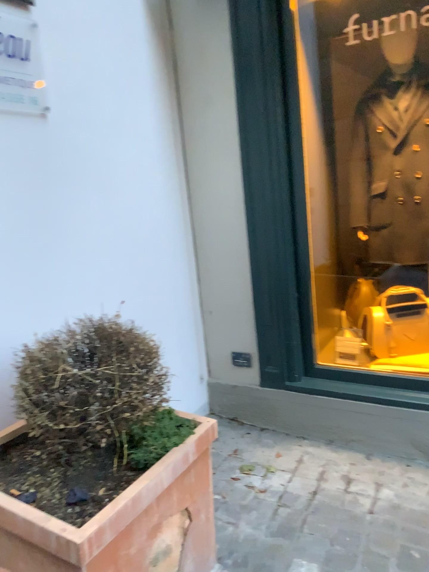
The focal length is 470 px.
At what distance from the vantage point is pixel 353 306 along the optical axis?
2699mm

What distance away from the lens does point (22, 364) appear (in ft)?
4.05

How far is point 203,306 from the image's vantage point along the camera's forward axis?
2.49 meters

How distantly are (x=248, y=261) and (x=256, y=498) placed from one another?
3.48ft

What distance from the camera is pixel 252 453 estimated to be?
2.19 metres

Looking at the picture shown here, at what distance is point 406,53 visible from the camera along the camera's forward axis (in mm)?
3104

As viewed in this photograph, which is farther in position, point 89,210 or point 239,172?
point 239,172

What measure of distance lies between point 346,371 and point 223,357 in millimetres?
635

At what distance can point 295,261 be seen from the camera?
2.25m

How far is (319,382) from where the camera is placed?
2.27m

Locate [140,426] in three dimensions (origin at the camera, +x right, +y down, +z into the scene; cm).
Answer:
(-20, 41, 132)

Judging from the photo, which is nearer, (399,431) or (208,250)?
(399,431)

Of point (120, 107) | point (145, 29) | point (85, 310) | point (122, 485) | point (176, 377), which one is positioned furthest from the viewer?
point (176, 377)

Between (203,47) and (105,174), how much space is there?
83 centimetres

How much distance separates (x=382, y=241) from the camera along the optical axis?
2.48m

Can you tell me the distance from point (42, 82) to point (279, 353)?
62.2 inches

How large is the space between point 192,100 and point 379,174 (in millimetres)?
1028

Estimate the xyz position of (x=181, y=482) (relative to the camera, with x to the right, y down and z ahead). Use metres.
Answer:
(-0.09, 0.56, 1.30)

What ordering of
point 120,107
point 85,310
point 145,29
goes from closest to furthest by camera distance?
point 85,310 → point 120,107 → point 145,29

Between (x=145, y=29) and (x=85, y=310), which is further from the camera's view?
(x=145, y=29)

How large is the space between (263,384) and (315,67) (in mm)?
2462

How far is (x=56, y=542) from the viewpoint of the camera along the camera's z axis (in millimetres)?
973

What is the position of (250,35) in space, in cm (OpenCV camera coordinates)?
(16, -108, 209)
